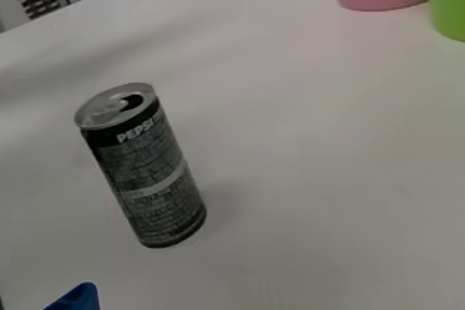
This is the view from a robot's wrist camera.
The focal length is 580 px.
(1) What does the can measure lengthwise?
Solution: approx. 4.4 in
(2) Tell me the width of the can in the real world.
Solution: approx. 1.9 in
